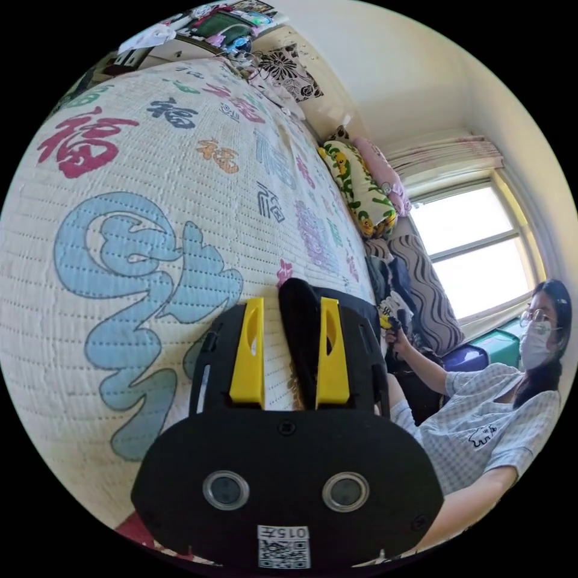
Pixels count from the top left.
Operator: What depth does the camera see the point at (248, 397) at, in cm? Leave out the unit.
Robot: 6.2
Operator: What depth does the camera see the point at (316, 277) at, in cm? Leave out the unit.
Robot: 28.5
Operator: What depth does the camera see the point at (419, 174) at, in cm? Leave out the unit.
Robot: 112.6
Operator: What depth does the camera see the point at (413, 174) at, in cm? Leave out the unit.
Robot: 115.7
Operator: What depth does the camera see the point at (286, 221) at, in cm? Leave out the unit.
Robot: 24.1
Operator: What depth does the camera see the point at (188, 185) at, in cm? Leave out the unit.
Robot: 11.7
